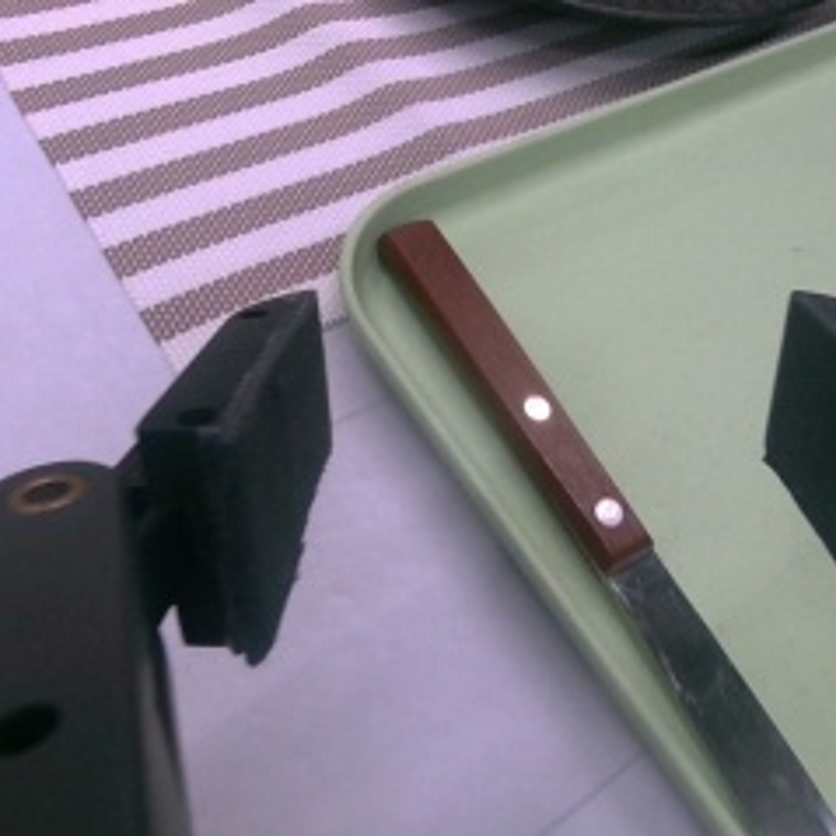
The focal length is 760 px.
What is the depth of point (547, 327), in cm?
18.6
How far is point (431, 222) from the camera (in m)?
0.194
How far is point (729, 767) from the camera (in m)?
0.140
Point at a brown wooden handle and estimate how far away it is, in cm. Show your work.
Position in the image: (418, 253)
Endpoints: (490, 409), (539, 375)
Span in pixels = √((539 - 490)² + (409 - 375)²) = 60 px
Physical span ≈ 1.4 cm
Distance = focal length × physical span / span in pixels = 760 × 1.4 / 60 = 17.7 cm
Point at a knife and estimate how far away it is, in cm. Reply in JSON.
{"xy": [473, 327], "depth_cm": 17.8}
